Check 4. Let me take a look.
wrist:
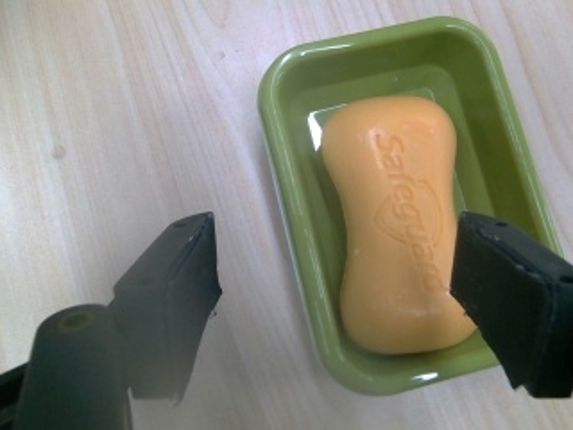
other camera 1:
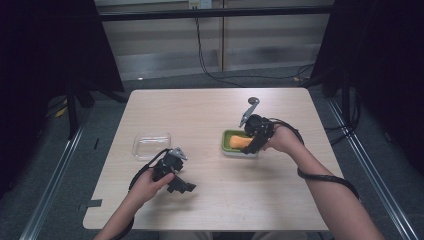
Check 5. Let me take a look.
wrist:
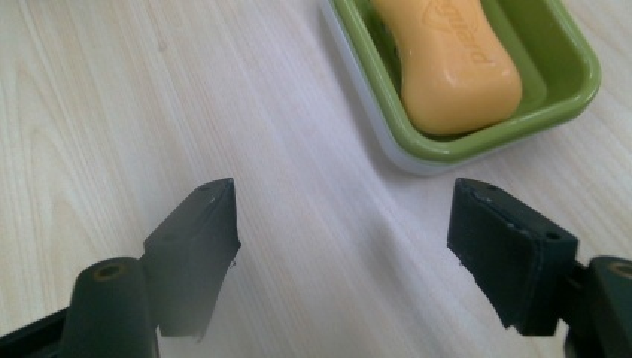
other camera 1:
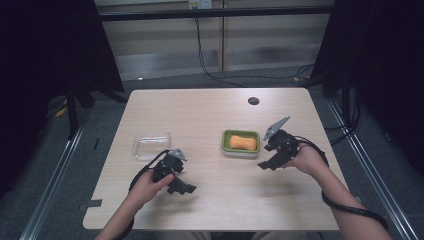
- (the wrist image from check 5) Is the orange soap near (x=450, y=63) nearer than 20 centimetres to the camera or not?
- Yes.
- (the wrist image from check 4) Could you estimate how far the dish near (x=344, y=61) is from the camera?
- Approx. 15 centimetres.
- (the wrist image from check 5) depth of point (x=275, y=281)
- Approx. 15 centimetres.
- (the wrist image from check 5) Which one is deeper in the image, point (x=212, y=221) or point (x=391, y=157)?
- Point (x=391, y=157).
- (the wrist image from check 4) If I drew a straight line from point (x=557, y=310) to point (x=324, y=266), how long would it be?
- Approx. 9 centimetres.
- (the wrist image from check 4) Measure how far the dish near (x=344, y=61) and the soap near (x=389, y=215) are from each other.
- Approx. 7 centimetres.
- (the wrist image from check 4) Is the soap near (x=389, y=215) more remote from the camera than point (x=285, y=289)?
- No.
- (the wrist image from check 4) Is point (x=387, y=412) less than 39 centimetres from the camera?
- Yes.
